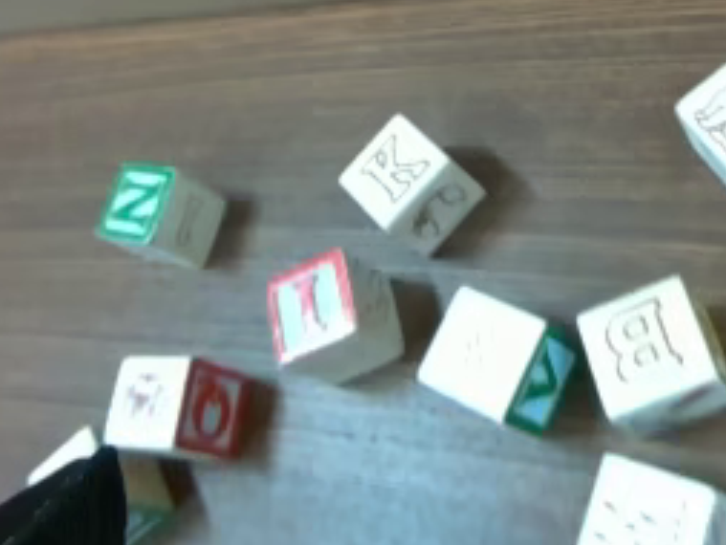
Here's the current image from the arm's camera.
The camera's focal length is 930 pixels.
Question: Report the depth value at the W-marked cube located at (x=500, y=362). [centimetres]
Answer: 25.3

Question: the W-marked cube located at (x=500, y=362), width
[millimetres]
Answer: 39

